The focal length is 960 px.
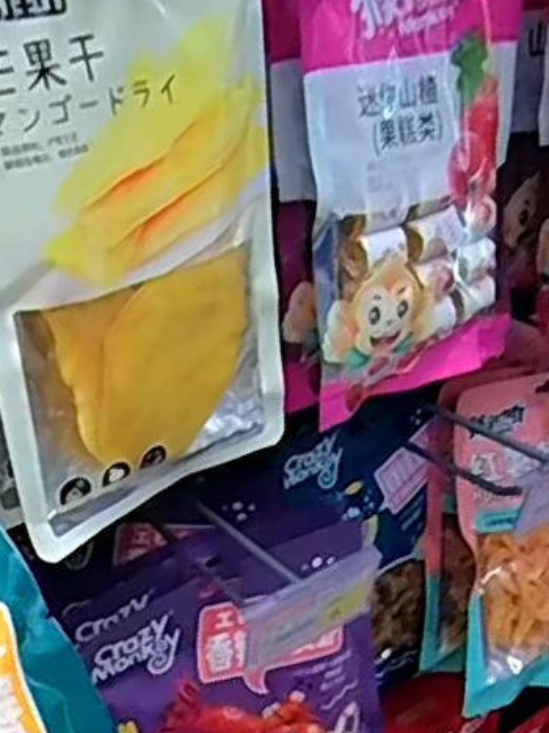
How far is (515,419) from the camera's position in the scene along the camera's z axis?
740 mm

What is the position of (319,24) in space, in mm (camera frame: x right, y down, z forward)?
(21, -155, 457)

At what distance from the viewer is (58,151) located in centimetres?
36.5

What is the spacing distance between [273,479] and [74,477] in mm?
232

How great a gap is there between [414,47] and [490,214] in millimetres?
108

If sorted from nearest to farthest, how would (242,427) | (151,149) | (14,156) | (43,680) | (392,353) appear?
(43,680) < (14,156) < (151,149) < (242,427) < (392,353)

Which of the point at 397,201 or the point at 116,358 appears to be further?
the point at 397,201

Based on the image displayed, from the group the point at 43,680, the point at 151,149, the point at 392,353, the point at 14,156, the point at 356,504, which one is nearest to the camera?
the point at 43,680

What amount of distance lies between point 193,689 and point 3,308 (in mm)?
271

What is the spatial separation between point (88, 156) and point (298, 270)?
7.00 inches

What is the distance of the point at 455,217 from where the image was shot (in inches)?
21.09

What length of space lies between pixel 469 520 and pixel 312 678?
0.204 m

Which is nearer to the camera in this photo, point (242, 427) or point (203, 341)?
point (203, 341)

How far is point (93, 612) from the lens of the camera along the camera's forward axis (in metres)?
0.539

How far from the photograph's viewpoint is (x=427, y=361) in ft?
1.898

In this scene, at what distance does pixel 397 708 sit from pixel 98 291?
2.327 feet

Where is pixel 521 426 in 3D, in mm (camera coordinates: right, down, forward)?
(194, 47, 746)

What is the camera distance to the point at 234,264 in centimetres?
44.7

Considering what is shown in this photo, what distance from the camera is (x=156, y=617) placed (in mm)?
525

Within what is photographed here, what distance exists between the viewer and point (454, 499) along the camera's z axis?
743 mm

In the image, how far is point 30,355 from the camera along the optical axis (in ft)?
1.298

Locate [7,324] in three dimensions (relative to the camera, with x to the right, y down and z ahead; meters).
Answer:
(-0.103, -0.016, 0.382)

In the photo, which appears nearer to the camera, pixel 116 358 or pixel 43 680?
pixel 43 680
